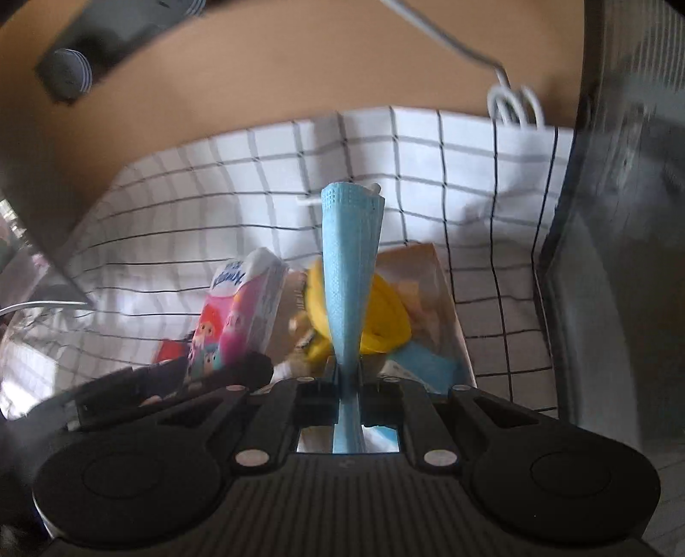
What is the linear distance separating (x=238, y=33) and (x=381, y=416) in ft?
0.915

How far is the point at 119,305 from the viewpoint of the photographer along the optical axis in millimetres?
396

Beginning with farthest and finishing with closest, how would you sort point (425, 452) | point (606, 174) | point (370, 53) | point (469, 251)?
point (469, 251) → point (370, 53) → point (606, 174) → point (425, 452)

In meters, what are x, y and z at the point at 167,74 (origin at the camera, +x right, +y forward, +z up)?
(-0.169, 0.211, 0.202)

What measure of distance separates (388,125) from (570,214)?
0.173 meters

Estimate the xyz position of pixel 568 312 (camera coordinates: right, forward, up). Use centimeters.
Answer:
(19.6, 23.6, -1.9)

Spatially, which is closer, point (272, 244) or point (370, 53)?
point (370, 53)

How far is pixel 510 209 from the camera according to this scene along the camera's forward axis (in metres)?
0.256

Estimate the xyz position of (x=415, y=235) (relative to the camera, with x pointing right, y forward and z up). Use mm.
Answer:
(70, 323, 58)

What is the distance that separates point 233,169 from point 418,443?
0.309 m

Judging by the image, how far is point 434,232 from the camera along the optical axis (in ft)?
1.019

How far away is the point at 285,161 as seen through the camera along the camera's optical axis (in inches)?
10.87

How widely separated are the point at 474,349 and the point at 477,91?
0.232 m

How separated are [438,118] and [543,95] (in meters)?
0.097

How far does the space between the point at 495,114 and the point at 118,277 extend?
50.8 centimetres

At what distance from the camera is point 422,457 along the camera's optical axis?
5.7 centimetres

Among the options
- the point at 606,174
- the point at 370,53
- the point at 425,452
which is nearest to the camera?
the point at 425,452

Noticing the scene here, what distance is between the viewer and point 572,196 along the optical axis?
20.2 cm

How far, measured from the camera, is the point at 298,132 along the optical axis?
0.255 meters

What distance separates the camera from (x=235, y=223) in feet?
1.095

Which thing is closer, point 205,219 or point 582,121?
point 582,121

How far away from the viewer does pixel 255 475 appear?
53 millimetres

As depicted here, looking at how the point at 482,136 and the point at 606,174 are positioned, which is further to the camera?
the point at 482,136
